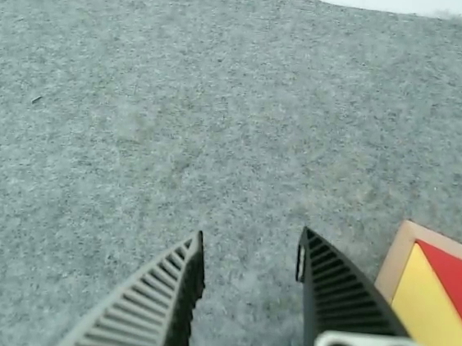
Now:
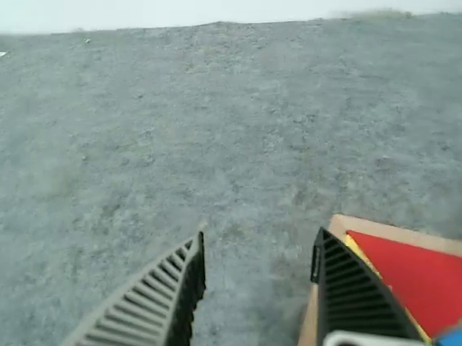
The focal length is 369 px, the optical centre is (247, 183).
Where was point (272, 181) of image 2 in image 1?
[344, 173]
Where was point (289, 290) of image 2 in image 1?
hidden
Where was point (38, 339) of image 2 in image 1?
[100, 273]
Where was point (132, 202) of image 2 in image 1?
[201, 163]
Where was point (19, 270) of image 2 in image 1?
[87, 207]
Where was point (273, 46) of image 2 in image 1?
[362, 34]
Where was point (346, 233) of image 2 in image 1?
[415, 241]
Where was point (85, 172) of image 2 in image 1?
[159, 125]
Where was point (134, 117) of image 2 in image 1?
[212, 80]
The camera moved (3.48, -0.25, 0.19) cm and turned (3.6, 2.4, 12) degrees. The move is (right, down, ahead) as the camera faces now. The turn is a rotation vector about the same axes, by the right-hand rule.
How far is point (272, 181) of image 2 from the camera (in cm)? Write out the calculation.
Same point in image 1: (344, 173)
Lens distortion: small
With the camera's turn undone = (344, 173) rotated by (-3.6, -2.4, -12) degrees = (326, 178)
Disparity in x = 326 − 272 = 54 px
Pixels from centre = 326 − 247 = 79 px
Depth = (focal length × move right − pixels from centre × move ahead) / disparity = (369 × 3.48 − 79 × 0.19) / 54 = (1284.12 − 15.01) / 54 = 1269.11 / 54 = 23.5 cm
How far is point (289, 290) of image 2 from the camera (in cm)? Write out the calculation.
Same point in image 1: hidden, so can't triangulate
Estimated depth ≈ 19.5 cm
